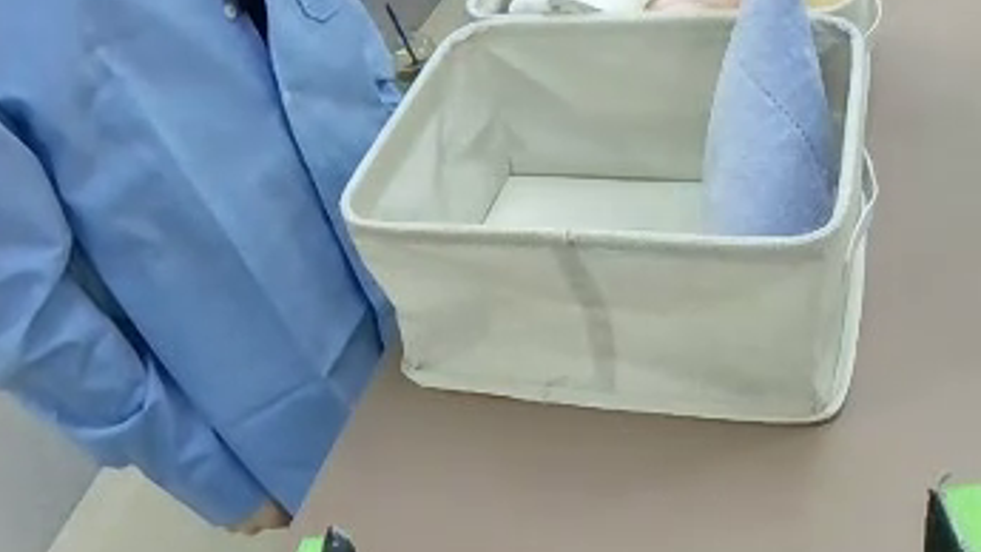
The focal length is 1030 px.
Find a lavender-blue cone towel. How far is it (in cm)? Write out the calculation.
Pixel: (772, 101)
Endpoints: (717, 88), (826, 88)
Size in pixels = 826 − 717 = 109 px
Actual size ≈ 6.4 cm
Distance from the camera = focal length × actual size / size in pixels = 1030 × 6.4 / 109 = 60.5 cm
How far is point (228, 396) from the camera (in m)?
0.616
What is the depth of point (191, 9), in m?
0.534
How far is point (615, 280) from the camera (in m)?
0.532
